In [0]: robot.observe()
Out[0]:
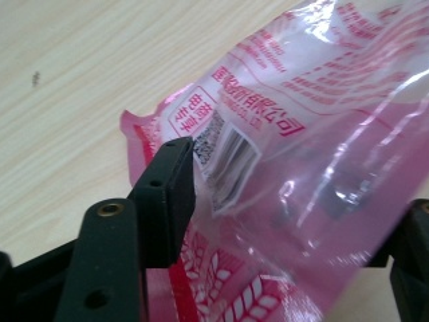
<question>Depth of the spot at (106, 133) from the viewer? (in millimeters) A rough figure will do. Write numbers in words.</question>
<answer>Two hundred one millimetres</answer>
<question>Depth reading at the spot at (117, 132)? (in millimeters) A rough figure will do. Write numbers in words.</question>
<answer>One hundred ninety-nine millimetres</answer>
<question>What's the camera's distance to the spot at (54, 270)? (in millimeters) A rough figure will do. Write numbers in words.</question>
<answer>Seventy millimetres</answer>
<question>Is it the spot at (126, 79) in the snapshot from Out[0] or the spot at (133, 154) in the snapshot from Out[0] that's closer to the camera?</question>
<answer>The spot at (133, 154) in the snapshot from Out[0]</answer>
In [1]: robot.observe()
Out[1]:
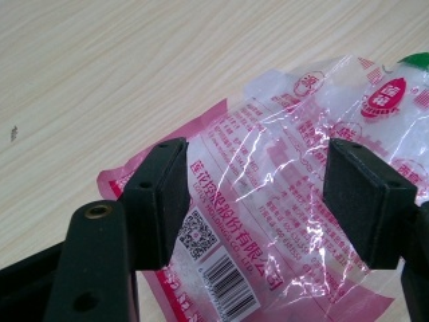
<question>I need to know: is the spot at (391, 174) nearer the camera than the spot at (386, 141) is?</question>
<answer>Yes</answer>
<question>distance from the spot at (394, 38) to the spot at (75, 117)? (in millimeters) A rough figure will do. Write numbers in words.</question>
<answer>Two hundred sixty-seven millimetres</answer>
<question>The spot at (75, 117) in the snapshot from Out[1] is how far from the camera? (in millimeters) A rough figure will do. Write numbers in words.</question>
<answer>Two hundred fifty-four millimetres</answer>
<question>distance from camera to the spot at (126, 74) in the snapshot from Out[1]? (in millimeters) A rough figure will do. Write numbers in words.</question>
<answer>Two hundred sixty-three millimetres</answer>
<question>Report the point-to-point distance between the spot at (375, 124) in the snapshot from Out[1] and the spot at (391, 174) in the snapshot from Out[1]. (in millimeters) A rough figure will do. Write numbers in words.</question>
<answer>Ninety-two millimetres</answer>
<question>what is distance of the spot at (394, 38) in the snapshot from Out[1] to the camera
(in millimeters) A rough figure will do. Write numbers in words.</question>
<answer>Two hundred sixteen millimetres</answer>
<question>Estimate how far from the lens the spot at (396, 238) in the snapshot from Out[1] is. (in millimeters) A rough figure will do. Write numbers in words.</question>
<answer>Seventy-four millimetres</answer>
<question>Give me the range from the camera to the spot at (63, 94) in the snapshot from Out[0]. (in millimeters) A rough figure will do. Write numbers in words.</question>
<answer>Two hundred twenty-seven millimetres</answer>
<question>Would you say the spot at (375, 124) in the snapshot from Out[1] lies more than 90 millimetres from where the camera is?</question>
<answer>Yes</answer>
